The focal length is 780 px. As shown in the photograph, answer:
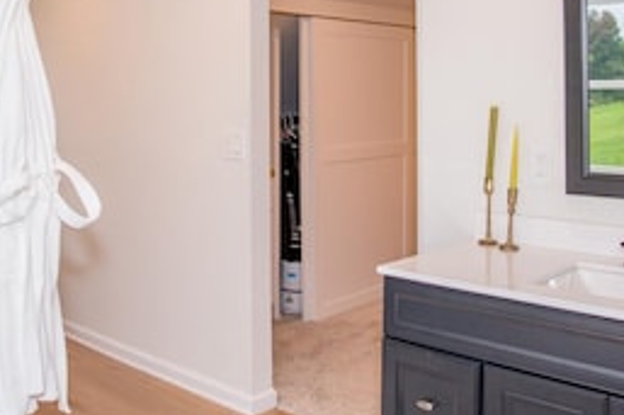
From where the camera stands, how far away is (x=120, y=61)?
416 centimetres

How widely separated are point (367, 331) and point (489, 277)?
8.70 feet

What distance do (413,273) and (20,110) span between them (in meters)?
1.29

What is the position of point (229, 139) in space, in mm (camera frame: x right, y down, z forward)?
(-391, -325, 3616)

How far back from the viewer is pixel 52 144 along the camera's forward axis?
8.08ft

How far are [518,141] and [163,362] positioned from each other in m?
2.30

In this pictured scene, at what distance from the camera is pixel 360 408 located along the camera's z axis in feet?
12.3

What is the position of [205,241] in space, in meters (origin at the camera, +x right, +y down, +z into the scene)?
(-0.53, 0.15, 3.82)

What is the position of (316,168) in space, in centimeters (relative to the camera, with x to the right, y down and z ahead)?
(2, -25, 486)

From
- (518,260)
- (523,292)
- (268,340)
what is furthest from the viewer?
(268,340)

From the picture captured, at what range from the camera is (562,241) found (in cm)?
261

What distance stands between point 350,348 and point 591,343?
2.63 m

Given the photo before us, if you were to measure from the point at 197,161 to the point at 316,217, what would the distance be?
4.34 feet

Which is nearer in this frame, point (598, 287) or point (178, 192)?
point (598, 287)

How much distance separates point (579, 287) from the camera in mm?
2462

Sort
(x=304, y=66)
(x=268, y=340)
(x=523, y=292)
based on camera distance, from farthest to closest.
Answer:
(x=304, y=66), (x=268, y=340), (x=523, y=292)

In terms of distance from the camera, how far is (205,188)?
3779 millimetres

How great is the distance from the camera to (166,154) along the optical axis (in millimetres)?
3966

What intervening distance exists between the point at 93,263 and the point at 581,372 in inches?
124

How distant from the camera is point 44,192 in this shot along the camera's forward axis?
2.44 meters

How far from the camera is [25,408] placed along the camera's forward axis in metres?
2.49

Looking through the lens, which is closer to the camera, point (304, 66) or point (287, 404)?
point (287, 404)

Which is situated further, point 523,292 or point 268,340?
point 268,340
